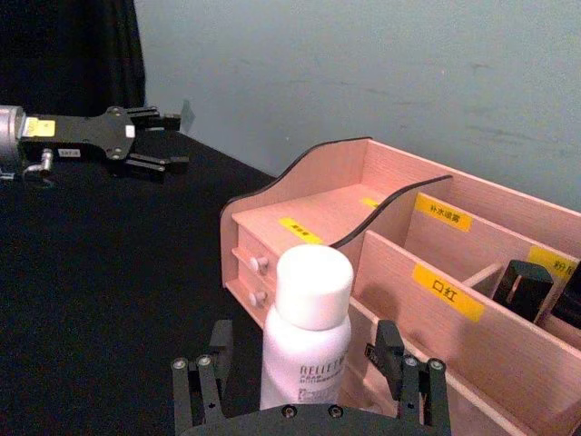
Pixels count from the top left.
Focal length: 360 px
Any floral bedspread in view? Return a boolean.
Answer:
false
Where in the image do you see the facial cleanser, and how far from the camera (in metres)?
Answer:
(306, 337), 0.159 meters
